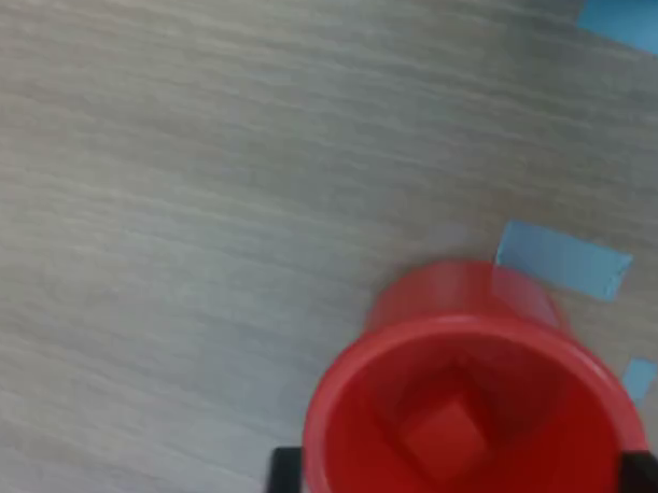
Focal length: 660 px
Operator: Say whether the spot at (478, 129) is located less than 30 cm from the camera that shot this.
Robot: Yes
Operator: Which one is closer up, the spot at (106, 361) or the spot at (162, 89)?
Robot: The spot at (162, 89)
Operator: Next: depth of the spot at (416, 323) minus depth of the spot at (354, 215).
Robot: -7.1 cm
